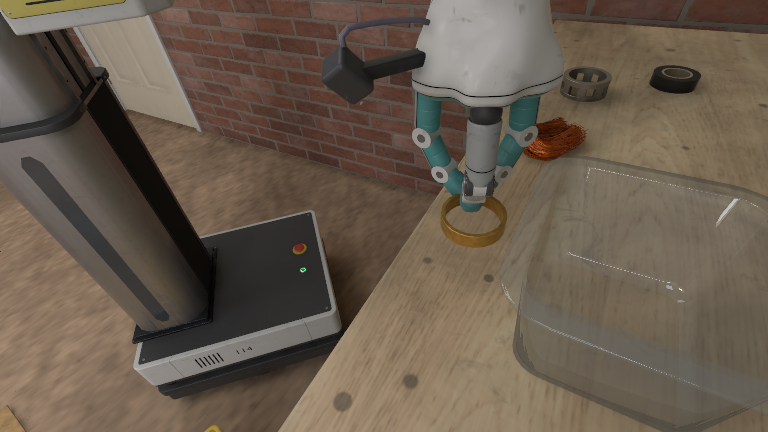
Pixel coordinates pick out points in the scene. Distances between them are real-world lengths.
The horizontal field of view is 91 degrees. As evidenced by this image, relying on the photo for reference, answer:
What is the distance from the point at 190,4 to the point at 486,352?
7.093 feet

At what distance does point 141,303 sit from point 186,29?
158.0 centimetres

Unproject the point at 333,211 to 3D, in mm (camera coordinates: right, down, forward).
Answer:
(-242, -22, 1813)

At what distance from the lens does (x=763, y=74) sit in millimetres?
600

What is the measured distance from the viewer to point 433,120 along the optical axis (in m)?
0.281

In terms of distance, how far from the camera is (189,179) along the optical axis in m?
2.099

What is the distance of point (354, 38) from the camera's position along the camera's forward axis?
1.506 metres

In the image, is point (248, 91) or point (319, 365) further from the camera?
point (248, 91)

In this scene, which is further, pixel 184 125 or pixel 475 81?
pixel 184 125

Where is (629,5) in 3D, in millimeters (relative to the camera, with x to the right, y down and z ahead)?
(666, -571, 1026)

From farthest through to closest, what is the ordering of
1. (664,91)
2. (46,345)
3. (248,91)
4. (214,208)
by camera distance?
(248,91) → (214,208) → (46,345) → (664,91)

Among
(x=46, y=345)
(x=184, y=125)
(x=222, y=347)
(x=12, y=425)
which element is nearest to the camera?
(x=222, y=347)

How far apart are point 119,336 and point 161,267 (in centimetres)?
67.6

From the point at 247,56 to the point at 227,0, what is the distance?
0.246m

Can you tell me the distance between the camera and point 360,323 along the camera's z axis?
1.074ft

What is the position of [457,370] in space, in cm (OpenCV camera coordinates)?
(5.7, 11.9, 29.1)

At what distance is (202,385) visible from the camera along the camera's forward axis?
1143 millimetres

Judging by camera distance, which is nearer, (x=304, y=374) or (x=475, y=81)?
(x=475, y=81)

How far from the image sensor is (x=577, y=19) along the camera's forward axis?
1106mm

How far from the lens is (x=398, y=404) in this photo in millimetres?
276

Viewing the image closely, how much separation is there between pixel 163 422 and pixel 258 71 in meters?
1.542

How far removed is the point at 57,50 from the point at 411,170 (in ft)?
4.349

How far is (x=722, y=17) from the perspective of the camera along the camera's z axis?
95.3cm
